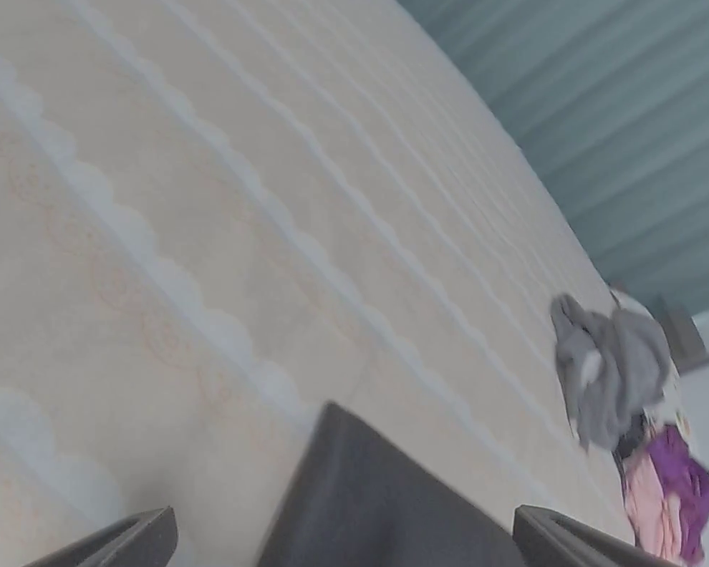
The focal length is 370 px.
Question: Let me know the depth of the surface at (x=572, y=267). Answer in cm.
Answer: The z-distance from the camera to the surface at (x=572, y=267) is 76.6 cm.

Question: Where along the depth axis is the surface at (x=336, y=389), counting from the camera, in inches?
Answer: The camera is separated from the surface at (x=336, y=389) by 6.7 in.

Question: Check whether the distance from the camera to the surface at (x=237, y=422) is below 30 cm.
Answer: Yes

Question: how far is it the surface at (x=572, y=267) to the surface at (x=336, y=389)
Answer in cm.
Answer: A string stretched from the surface at (x=572, y=267) to the surface at (x=336, y=389) would measure 78.0 cm.

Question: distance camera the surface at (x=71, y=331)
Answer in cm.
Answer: The camera is separated from the surface at (x=71, y=331) by 10.5 cm.

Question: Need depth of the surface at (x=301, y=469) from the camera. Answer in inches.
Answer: Looking through the camera, the surface at (x=301, y=469) is about 5.2 in away.

